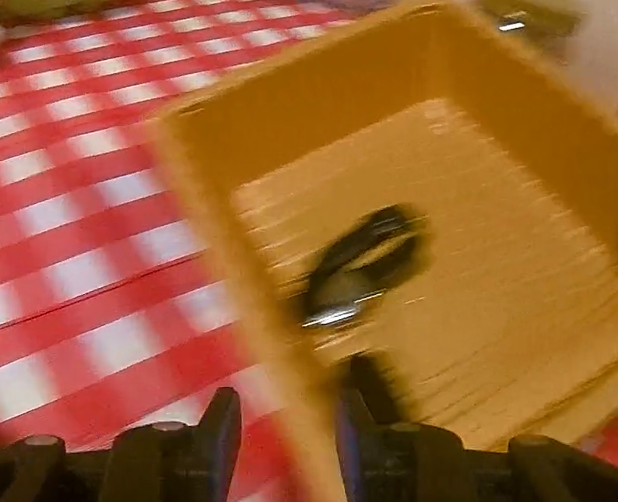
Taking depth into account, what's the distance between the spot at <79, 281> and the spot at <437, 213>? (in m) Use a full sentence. Measured point to point, the spot at <79, 281> and the spot at <437, 213> are 0.199 meters apart.
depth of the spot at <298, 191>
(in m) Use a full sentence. Seen from the camera, the spot at <298, 191> lies at a depth of 0.351 meters.
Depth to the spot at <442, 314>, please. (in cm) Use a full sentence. Seen from the camera, the spot at <442, 314> lies at a depth of 28.4 centimeters.
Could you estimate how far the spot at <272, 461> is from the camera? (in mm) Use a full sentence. The spot at <272, 461> is at a depth of 233 millimeters.
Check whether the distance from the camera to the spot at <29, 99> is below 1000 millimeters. yes
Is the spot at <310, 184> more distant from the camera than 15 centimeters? yes
